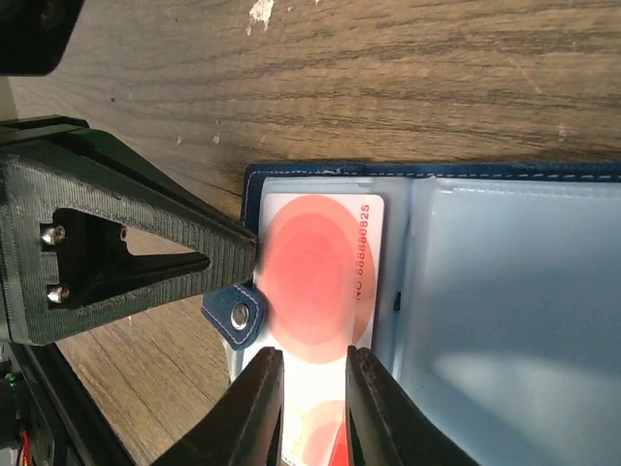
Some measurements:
Measure how far the surface at (285, 345) and the surface at (347, 41) are from each other.

About 105 mm.

Estimate depth: the surface at (530, 441).

About 82 mm.

Looking at this photo, is the surface at (25, 429) farther from the camera than the surface at (302, 82)?

Yes.

Tell me how far into the scene the surface at (60, 73) sits, measured from the camera.

About 324 mm.

